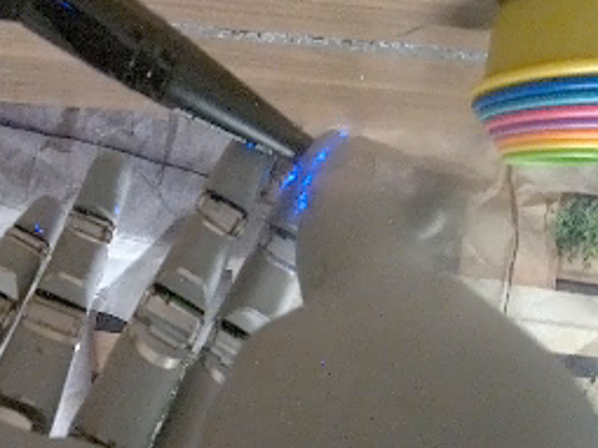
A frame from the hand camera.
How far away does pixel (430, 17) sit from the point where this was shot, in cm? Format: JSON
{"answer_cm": 38.3}
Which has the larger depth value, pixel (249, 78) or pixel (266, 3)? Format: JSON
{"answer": "pixel (249, 78)"}
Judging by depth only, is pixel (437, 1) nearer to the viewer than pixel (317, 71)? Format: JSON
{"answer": true}
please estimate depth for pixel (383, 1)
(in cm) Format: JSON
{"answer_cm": 34.9}
